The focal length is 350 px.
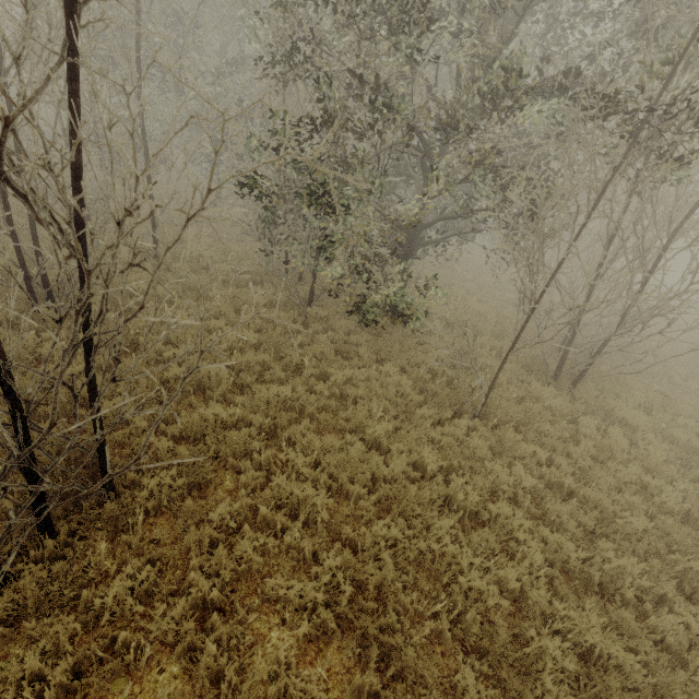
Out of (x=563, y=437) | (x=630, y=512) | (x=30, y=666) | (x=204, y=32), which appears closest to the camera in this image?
(x=30, y=666)

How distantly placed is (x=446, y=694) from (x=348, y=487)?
2562 mm

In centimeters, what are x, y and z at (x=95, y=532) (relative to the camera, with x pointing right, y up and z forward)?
(-320, -230, 440)

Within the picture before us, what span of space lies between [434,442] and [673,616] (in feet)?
13.2

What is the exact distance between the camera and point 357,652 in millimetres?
3836

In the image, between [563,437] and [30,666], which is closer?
[30,666]

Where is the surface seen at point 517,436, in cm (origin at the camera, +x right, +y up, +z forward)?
(361, -187, 753)

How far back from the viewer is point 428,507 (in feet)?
16.9

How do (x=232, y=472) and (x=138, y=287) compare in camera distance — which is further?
(x=138, y=287)

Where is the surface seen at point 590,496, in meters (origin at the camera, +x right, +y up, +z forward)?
(4.31, -2.63, 6.26)

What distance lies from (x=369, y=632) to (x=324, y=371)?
5.20 meters

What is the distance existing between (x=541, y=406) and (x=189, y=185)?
2478 cm

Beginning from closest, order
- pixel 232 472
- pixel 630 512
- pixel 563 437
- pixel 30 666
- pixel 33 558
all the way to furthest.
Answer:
1. pixel 30 666
2. pixel 33 558
3. pixel 232 472
4. pixel 630 512
5. pixel 563 437

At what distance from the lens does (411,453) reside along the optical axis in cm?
660

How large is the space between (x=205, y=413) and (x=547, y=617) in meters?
5.66

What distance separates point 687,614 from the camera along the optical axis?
16.1ft

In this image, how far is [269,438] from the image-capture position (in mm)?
6379

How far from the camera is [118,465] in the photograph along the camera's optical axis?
5016 millimetres

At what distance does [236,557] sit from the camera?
13.6ft

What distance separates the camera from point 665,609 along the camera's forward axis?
16.1 ft

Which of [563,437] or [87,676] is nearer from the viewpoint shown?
[87,676]

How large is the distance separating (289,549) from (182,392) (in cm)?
382

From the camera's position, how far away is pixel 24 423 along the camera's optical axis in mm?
3105
